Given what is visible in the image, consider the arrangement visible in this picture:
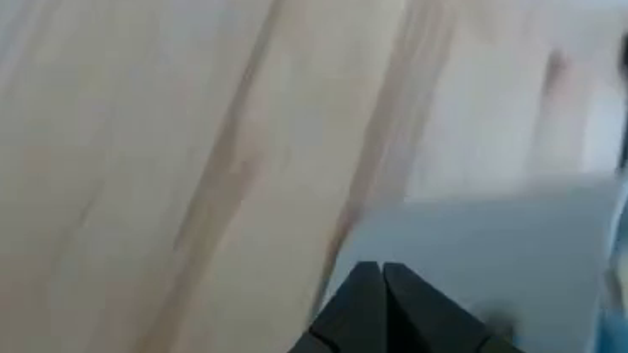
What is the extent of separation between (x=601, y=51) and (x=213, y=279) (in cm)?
25.5

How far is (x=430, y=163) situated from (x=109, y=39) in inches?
4.60

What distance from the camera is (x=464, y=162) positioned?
210 mm

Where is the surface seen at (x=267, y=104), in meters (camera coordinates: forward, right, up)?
(0.152, -0.013, 0.020)

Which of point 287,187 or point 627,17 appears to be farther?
point 627,17

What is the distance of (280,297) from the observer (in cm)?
15.4

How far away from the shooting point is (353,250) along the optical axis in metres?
0.164

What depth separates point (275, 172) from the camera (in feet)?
0.505

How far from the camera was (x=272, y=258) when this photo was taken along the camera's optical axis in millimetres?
152

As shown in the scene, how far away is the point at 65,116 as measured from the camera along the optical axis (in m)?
0.118

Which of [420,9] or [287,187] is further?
[420,9]

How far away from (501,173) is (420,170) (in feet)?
0.173

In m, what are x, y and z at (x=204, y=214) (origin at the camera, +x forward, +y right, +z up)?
(0.139, -0.028, -0.010)

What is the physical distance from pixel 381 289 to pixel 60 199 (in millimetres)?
72

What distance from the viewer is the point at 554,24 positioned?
25.9cm

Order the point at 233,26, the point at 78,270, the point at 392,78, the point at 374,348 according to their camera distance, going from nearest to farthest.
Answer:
the point at 374,348
the point at 78,270
the point at 233,26
the point at 392,78

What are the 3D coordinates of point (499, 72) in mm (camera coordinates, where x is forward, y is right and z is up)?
(228, 77, 43)

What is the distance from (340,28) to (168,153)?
0.070 meters

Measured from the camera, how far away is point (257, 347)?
148 millimetres

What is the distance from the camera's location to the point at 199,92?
0.456 ft

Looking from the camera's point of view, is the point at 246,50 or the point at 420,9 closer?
the point at 246,50

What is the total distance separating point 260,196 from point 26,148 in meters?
0.059

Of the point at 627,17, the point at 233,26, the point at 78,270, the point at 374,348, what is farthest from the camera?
the point at 627,17
